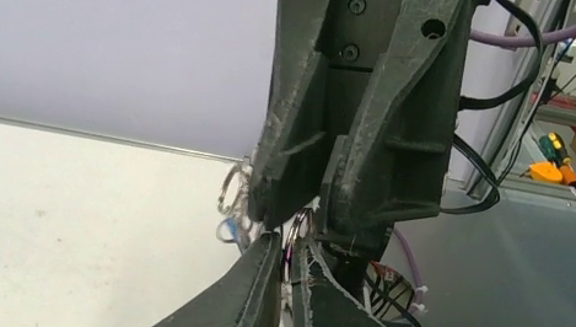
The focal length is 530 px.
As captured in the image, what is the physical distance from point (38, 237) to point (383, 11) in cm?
54.4

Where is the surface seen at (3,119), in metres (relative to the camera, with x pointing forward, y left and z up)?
(0.804, 0.424, 0.064)

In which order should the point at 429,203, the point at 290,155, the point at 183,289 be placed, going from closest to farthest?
the point at 290,155
the point at 429,203
the point at 183,289

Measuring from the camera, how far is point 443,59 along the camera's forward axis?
18.6 cm

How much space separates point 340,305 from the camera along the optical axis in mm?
91

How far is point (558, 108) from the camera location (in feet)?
4.327

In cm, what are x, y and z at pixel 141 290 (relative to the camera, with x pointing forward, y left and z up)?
(57.7, 15.9, -13.9)

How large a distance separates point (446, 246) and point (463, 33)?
603 millimetres

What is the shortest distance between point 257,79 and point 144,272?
13.80 inches

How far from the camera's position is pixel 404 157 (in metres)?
0.188

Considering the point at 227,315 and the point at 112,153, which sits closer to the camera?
the point at 227,315

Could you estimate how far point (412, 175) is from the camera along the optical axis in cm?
18.9

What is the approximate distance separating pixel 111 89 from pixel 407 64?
0.745m

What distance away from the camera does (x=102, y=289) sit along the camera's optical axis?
1.863 ft

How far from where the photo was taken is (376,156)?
15.4 cm

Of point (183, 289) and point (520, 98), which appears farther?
point (520, 98)

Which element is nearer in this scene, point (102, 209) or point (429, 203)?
point (429, 203)

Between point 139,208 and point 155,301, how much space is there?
0.159 meters

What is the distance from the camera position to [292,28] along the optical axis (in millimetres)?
180

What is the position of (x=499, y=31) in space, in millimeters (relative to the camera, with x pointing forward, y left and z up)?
(778, -311, 194)

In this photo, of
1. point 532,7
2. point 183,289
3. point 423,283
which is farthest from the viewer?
point 532,7

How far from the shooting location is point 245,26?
0.775 metres

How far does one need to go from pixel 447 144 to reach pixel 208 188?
1.934 feet
